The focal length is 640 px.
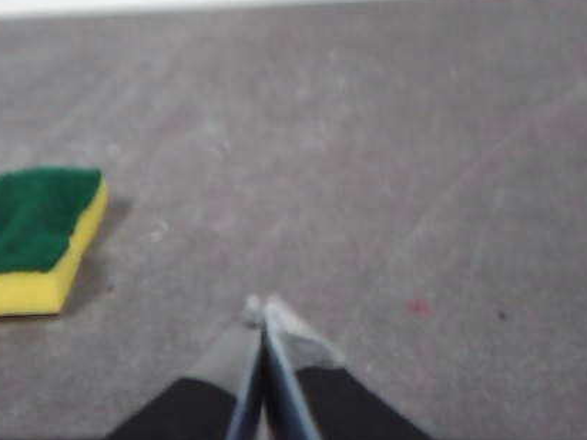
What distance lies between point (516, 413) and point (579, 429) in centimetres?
2.2

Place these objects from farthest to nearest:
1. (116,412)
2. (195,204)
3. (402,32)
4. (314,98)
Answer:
(402,32) > (314,98) > (195,204) > (116,412)

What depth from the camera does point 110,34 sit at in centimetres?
71.2

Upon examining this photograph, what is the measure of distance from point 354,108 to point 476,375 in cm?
26.6

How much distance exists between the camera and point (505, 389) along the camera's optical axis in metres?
0.268

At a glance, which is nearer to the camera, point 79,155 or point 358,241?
point 358,241

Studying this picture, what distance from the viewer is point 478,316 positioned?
11.88 inches

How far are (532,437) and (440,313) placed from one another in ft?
0.232

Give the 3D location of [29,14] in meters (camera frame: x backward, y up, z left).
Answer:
(-0.814, 0.267, 0.343)

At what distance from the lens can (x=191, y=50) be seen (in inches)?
25.16

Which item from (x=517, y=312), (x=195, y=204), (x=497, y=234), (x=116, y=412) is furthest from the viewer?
(x=195, y=204)

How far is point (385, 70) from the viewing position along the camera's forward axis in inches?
21.56

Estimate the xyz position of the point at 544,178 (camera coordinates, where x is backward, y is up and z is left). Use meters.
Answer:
(-0.389, 0.025, -0.149)

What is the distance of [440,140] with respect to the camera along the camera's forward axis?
43.9 cm

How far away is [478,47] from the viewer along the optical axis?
570 mm

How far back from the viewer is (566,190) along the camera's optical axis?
0.377 meters

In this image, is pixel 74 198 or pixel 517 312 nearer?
pixel 517 312

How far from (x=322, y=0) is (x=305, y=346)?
686 millimetres

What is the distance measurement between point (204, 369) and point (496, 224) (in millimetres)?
287

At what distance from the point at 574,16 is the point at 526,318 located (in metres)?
0.421

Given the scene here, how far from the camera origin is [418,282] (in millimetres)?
324

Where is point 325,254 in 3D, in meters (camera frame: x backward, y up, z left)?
(-0.350, -0.018, -0.017)
